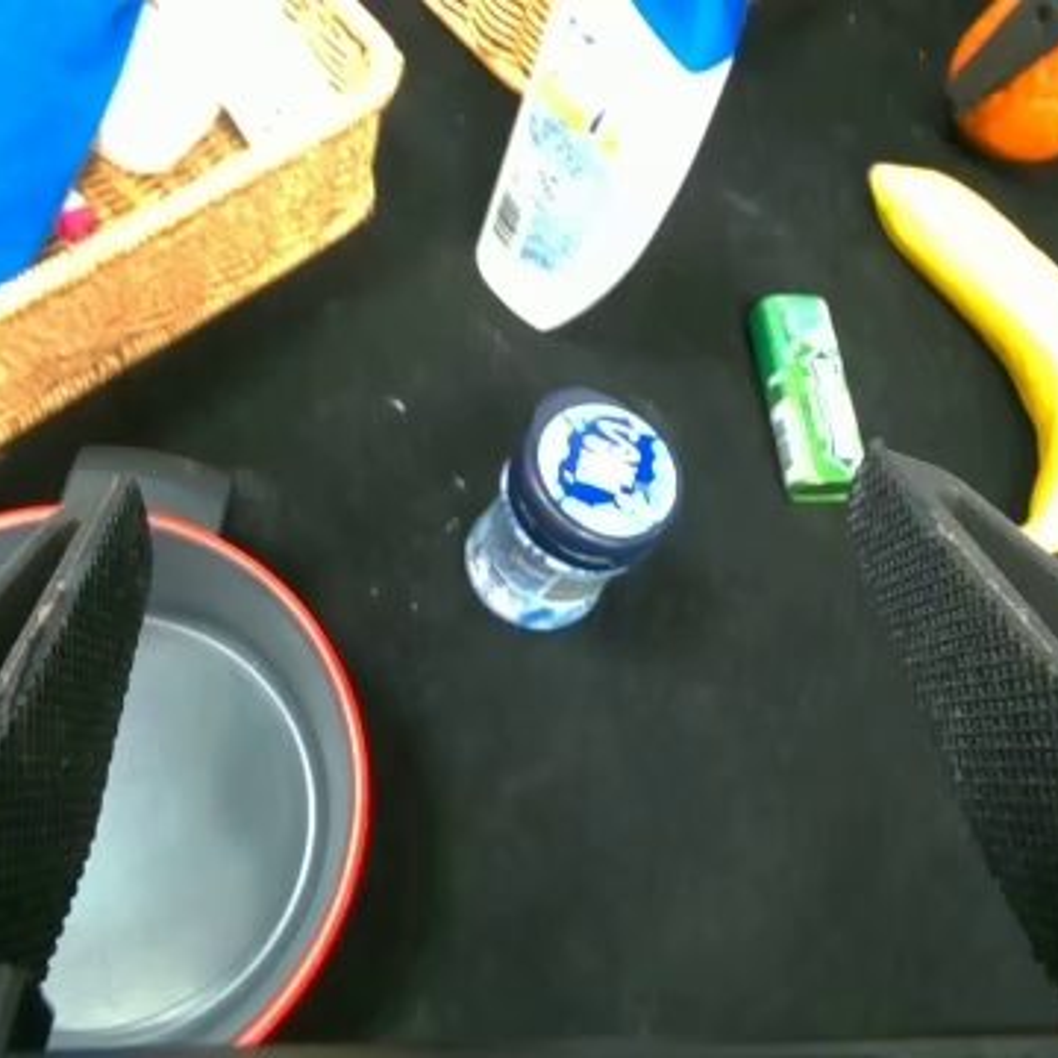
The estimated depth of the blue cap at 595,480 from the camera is 25.9 cm.
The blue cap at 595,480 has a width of 4.5 cm.
